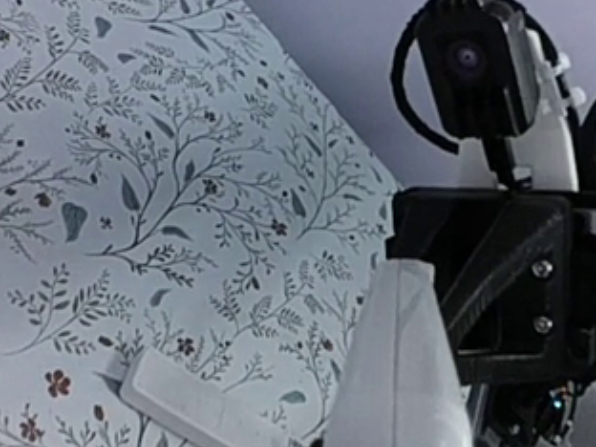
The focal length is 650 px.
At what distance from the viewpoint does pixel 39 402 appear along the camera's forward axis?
344mm

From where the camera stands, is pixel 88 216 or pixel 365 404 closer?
pixel 365 404

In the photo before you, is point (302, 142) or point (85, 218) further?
point (302, 142)

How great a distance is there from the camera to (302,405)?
0.482m

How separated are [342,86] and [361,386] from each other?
0.799 metres

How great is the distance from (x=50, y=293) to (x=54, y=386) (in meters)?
0.062

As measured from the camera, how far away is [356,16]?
2.639 ft

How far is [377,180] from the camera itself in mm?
776

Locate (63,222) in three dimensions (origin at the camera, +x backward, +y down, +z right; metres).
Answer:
(-0.428, 0.002, -0.160)

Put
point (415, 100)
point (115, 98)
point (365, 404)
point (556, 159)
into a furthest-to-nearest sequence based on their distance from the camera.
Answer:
point (415, 100), point (115, 98), point (556, 159), point (365, 404)

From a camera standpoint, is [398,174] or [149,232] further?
[398,174]

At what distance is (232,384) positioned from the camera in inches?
17.70

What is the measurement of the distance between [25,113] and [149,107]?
0.130 metres

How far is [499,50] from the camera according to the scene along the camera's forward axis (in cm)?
20.5

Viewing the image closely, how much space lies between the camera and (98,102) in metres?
0.514

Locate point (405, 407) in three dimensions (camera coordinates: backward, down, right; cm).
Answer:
(-7.0, 2.1, 1.2)

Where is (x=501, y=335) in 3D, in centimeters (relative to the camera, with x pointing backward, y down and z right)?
(-22.1, 4.1, 7.1)

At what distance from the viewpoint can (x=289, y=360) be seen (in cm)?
50.3

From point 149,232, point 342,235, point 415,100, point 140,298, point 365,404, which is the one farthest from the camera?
point 415,100

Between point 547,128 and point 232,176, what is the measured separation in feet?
1.265

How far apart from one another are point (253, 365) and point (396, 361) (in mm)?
407

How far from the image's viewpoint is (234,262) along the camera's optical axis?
52.4 cm

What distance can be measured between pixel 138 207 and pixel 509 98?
33.4cm
